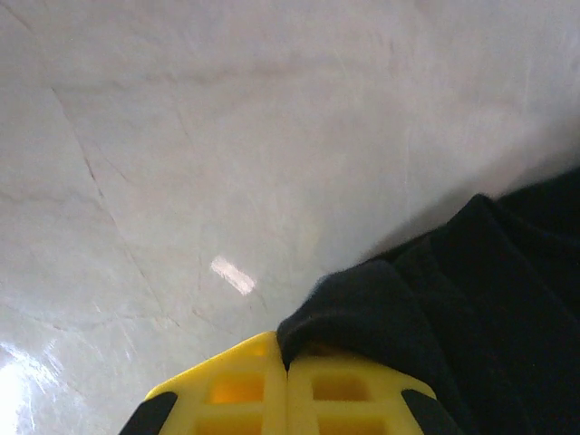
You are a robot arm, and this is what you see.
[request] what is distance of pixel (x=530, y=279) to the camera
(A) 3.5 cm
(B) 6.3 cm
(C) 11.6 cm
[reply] C
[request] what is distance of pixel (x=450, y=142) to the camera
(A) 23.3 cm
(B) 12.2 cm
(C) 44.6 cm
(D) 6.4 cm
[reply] B
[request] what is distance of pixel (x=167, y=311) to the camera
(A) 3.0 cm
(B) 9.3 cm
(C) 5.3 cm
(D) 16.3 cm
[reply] D
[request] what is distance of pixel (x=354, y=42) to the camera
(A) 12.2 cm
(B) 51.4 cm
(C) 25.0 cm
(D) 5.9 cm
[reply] A
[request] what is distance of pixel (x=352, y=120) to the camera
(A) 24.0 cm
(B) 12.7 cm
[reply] B
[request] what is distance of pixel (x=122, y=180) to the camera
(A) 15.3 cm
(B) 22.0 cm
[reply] A
